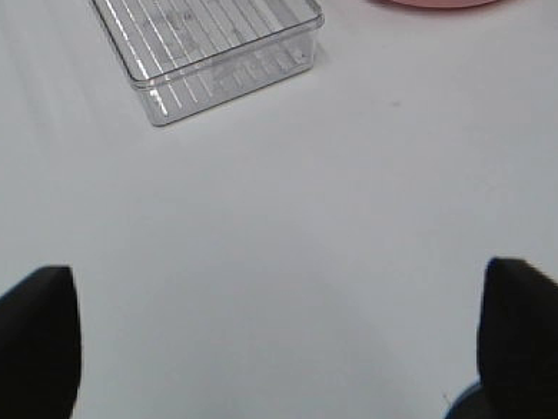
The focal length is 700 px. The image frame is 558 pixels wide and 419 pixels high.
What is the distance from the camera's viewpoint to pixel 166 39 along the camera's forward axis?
50.9 cm

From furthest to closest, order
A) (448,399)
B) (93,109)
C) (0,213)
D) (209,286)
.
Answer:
(93,109)
(0,213)
(209,286)
(448,399)

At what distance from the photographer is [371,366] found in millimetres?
371

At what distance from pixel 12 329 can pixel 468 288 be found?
1.078 ft

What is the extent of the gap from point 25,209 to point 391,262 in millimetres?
220

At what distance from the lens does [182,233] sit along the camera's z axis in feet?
1.370

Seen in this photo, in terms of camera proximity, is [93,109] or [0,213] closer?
[0,213]

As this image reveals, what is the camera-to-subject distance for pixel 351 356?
0.374 m

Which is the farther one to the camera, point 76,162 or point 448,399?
point 76,162

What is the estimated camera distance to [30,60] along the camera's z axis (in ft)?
1.647

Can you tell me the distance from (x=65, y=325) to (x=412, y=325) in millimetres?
291

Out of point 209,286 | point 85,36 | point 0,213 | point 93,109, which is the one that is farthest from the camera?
point 85,36

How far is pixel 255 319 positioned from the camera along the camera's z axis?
38.6 centimetres

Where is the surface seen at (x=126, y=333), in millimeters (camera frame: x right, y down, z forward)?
(-81, 65, 385)

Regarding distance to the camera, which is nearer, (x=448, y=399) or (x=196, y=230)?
(x=448, y=399)

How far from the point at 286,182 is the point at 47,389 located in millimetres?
332

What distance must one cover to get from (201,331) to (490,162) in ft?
0.665

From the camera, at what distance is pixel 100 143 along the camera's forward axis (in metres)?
0.458

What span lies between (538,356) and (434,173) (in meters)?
0.342

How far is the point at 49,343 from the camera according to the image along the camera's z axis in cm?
10.8

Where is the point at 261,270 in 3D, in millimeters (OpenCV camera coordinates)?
(-10, 34, 402)

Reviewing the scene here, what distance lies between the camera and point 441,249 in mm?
407

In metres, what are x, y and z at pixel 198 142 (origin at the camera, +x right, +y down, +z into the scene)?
(-0.052, -0.043, 0.455)
